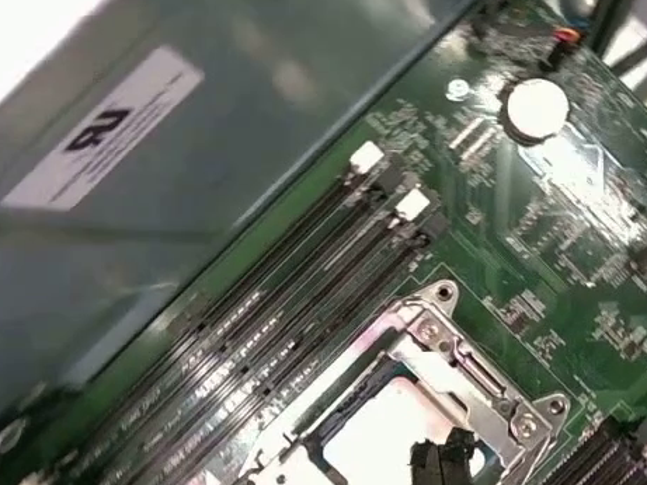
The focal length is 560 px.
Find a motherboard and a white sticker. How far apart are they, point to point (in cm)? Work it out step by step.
Motherboard: at (505, 261), depth ≈ 19.4 cm
White sticker: at (162, 82), depth ≈ 8.0 cm
Gap in the image plane ≈ 7.6 cm
Depth gap = 19.4 − 8.0 = 11.4 cm
Total distance = √(gap in the image plane² + depth gap²) = √(7.6² + 11.4²) = 13.7 cm
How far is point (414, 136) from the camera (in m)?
0.192
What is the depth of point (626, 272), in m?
0.195
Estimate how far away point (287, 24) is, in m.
0.098
